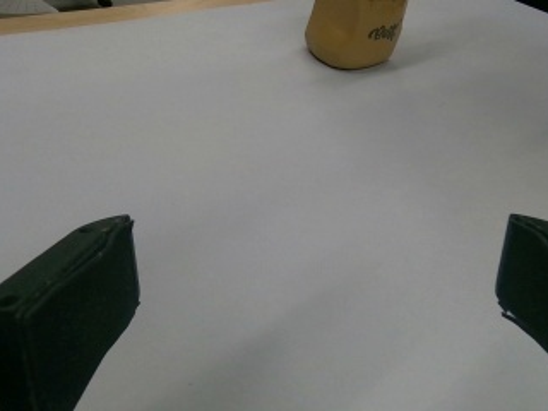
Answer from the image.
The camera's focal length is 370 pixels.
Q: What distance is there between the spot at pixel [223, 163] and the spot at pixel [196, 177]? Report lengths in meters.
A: ~0.020 meters
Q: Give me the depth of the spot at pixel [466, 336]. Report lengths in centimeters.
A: Roughly 16.0 centimeters.
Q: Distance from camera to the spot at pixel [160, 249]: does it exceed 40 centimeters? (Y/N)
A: N
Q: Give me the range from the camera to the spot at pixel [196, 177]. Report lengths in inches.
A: The camera is 8.4 inches from the spot at pixel [196, 177].
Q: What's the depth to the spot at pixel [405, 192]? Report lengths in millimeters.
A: It's 223 millimeters away.
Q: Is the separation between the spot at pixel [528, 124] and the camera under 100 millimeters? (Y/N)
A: N
